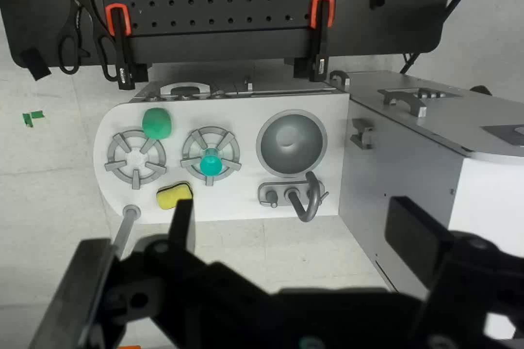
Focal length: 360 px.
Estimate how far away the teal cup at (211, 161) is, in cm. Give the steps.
Real span ≈ 6.6 cm
Opposite edges: (211, 148), (211, 176)
Span in pixels = 176 − 148 = 28 px
Depth = focal length × real span ÷ span in pixels = 360 × 6.6 ÷ 28 = 84.9 cm
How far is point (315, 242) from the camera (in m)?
1.44
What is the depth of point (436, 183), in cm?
50.2
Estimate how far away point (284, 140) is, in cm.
81.3
